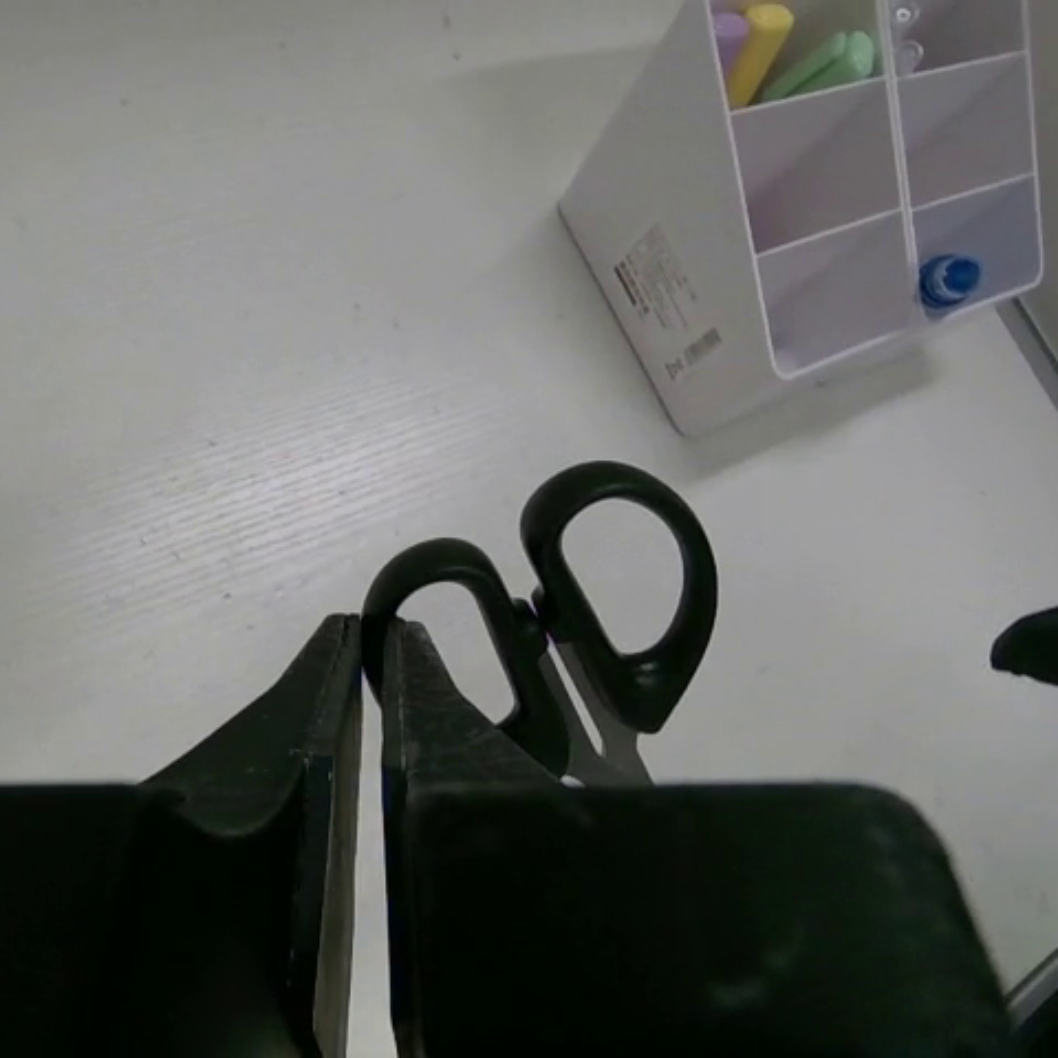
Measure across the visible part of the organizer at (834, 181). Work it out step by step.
Real size: about 21.9 cm
Opposite edges: (588, 260), (1031, 78)
Size in pixels = sqrt((1031 - 588)^2 + (260 - 78)^2) = 479 px
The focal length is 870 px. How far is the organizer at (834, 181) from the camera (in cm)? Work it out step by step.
Distance from the camera = focal length * real size / size in pixels = 870 * 21.9 / 479 = 39.8 cm
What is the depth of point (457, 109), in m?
0.435
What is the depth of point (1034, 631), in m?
0.164
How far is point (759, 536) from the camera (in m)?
0.417
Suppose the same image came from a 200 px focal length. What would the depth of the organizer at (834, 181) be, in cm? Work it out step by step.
Distance from the camera = focal length * real size / size in pixels = 200 * 21.9 / 479 = 9.1 cm
